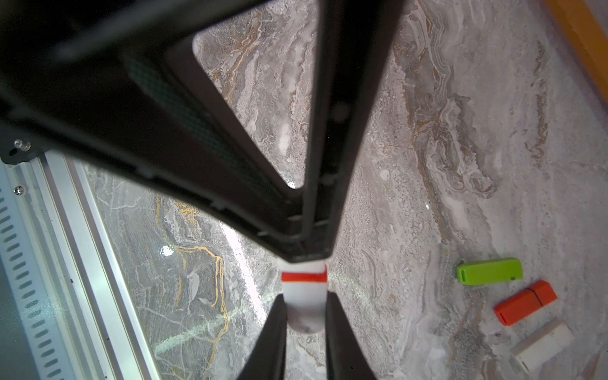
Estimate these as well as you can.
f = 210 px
Input: Before I go further, how long is the orange-red drive at (525, 307)? Tell me briefly.
Output: 0.057 meters.
Input: Where along the depth axis is the green drive at (489, 271), counting from the camera? Tell me briefly.
Output: Around 0.208 meters.
Input: Of the orange-red drive at (525, 307) and the white usb drive at (304, 289), which is a longer way from the camera? Tell me briefly.
Output: Looks like the orange-red drive.
